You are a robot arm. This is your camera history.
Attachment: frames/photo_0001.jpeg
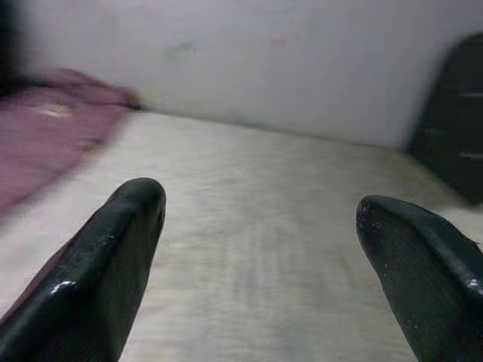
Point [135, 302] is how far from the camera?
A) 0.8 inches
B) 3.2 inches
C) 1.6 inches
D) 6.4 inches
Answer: B)
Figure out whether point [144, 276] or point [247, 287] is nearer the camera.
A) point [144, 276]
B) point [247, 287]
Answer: A)
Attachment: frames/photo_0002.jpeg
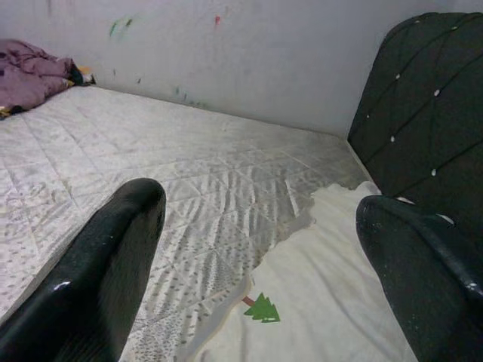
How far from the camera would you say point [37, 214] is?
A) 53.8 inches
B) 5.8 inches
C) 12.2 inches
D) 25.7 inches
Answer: D)
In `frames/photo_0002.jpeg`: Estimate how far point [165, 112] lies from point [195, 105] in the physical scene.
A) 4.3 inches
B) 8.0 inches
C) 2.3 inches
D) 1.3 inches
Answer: B)
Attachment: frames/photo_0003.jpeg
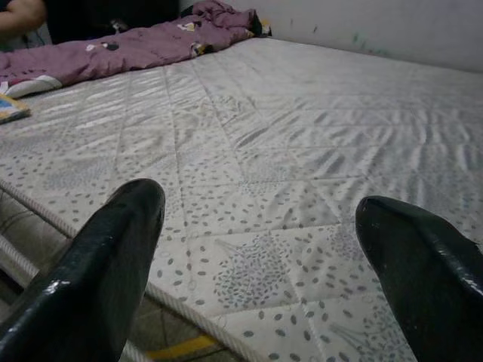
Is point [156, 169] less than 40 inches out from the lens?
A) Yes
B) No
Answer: A)
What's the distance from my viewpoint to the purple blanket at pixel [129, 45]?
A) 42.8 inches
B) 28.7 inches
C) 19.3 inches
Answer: A)
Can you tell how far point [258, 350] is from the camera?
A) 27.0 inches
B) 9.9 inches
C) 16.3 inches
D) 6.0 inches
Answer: B)
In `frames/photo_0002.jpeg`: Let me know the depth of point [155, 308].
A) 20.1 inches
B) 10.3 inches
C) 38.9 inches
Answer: A)
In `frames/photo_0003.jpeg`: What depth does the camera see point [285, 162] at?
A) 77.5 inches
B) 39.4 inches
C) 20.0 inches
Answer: C)
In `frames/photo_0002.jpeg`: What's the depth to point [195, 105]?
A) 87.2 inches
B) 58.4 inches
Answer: B)
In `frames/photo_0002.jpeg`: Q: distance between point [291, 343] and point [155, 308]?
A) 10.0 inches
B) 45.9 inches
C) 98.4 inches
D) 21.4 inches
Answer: A)
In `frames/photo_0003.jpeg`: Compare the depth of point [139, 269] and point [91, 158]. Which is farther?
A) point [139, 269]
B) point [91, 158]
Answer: B)
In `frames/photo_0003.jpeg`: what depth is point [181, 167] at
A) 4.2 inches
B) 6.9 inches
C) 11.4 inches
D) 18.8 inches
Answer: D)
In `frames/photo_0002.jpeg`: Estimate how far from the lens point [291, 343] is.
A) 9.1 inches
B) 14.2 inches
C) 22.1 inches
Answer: B)
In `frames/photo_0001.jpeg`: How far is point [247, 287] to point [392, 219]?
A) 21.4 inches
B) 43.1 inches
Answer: A)
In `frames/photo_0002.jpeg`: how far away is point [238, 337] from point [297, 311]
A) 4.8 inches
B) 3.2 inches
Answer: B)
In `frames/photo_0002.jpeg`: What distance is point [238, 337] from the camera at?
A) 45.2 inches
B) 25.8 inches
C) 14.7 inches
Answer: C)
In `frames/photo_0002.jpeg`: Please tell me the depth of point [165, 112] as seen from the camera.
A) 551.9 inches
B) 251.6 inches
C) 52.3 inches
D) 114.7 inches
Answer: C)
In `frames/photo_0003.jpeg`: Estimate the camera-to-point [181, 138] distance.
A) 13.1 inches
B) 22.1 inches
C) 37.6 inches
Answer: B)
